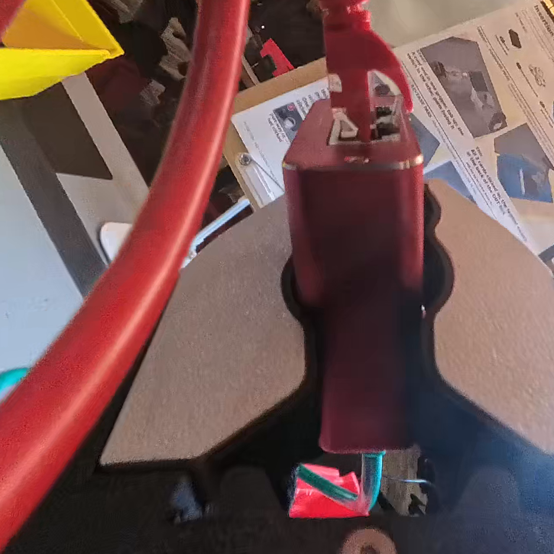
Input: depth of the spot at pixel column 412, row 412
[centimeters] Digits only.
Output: 9.7
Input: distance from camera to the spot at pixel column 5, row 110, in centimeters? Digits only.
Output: 48.6
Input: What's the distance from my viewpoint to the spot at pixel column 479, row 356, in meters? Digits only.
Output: 0.074
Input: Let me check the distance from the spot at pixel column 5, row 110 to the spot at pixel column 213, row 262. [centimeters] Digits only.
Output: 47.5
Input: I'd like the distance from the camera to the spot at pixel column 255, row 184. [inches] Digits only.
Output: 18.4
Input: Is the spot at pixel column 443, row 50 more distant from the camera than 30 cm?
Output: yes
